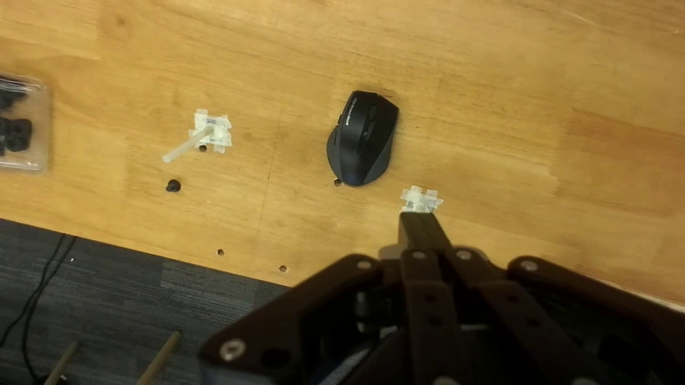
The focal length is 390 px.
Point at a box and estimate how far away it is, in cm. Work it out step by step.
Location: (42, 128)
Endpoints: (25, 77), (25, 170)
Size in pixels = 170 − 77 = 93 px
Real size ≈ 10.8 cm
Distance = focal length × real size / size in pixels = 390 × 10.8 / 93 = 45.3 cm
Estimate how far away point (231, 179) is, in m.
0.46
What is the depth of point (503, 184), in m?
0.45
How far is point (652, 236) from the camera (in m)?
0.46
